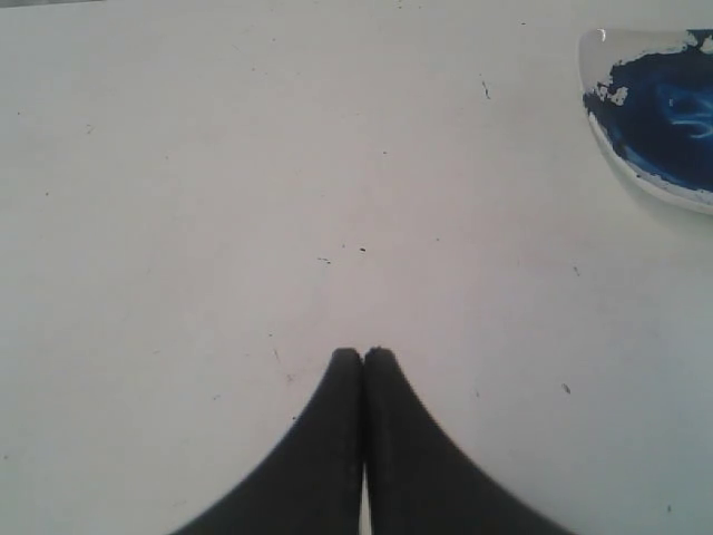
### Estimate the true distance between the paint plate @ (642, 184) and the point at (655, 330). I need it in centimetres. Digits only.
10.2

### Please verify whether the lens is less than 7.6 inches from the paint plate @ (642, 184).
no

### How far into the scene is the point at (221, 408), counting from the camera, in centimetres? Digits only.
24.7

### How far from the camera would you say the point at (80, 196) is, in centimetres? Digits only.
36.7

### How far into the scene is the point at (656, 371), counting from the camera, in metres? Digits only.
0.249

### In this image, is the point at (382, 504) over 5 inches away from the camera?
no

